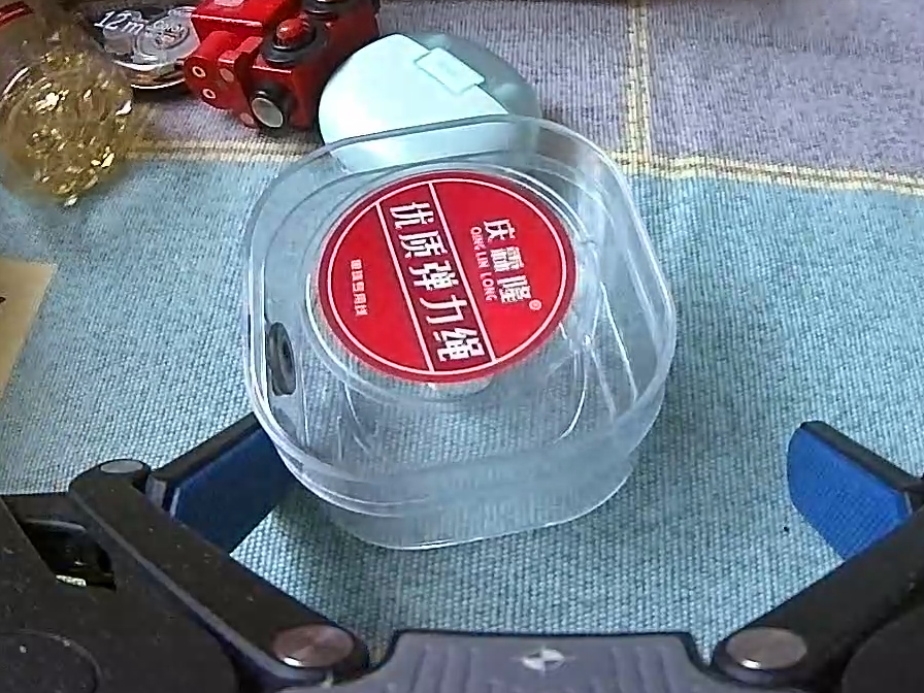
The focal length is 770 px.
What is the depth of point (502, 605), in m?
0.132
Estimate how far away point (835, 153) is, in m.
0.205
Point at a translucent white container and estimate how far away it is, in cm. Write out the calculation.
Position in the image: (462, 328)
Opposite edges: (246, 366), (669, 297)
Size in pixels = √((669 − 246)² + (366 − 297)²) = 429 px
True size ≈ 6.9 cm
Distance = focal length × true size ÷ size in pixels = 770 × 6.9 ÷ 429 = 12.4 cm
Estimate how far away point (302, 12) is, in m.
0.197
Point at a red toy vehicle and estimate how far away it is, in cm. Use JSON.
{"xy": [278, 25], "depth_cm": 19.3}
